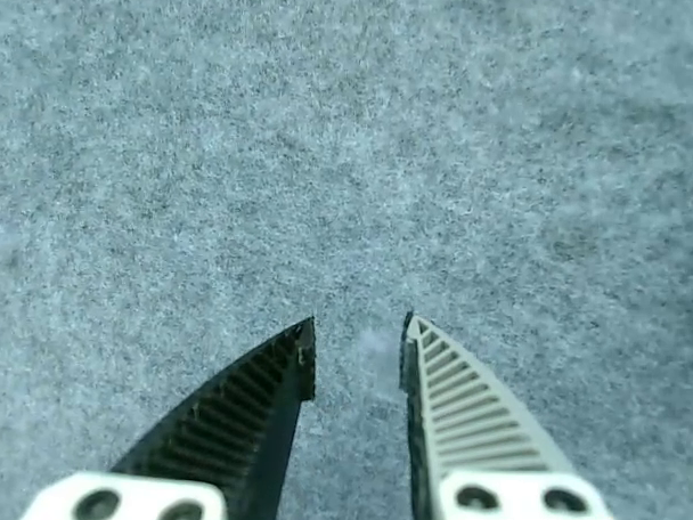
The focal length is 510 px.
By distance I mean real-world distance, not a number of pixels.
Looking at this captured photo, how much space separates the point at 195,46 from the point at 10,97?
0.078 m

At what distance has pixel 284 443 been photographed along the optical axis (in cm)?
10.9

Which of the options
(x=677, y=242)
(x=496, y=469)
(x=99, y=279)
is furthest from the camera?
(x=99, y=279)

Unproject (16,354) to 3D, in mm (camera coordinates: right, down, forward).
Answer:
(-123, 35, 191)

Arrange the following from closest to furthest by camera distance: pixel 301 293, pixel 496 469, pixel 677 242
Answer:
pixel 496 469 → pixel 677 242 → pixel 301 293

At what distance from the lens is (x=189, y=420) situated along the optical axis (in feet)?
0.301

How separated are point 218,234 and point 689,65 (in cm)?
13.8

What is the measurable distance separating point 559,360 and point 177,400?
0.120 meters

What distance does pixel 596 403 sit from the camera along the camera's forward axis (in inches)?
5.44

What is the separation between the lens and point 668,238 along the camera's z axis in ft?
0.433

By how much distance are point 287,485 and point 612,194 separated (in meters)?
0.127

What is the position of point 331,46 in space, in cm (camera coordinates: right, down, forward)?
(-0.5, -6.4, 15.4)

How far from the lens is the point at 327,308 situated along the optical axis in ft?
0.513

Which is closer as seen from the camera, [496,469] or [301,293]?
[496,469]

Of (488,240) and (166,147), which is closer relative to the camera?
(488,240)

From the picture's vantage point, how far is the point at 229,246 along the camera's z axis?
16.5cm

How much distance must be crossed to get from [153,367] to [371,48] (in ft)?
0.408

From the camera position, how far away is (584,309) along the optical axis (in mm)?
138

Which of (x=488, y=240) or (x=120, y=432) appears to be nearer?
(x=488, y=240)

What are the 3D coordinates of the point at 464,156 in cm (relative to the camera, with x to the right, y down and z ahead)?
(3.3, -2.9, 14.5)

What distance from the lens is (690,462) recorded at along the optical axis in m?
0.133

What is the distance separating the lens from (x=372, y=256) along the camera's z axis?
152mm

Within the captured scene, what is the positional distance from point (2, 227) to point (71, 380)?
2.46 inches
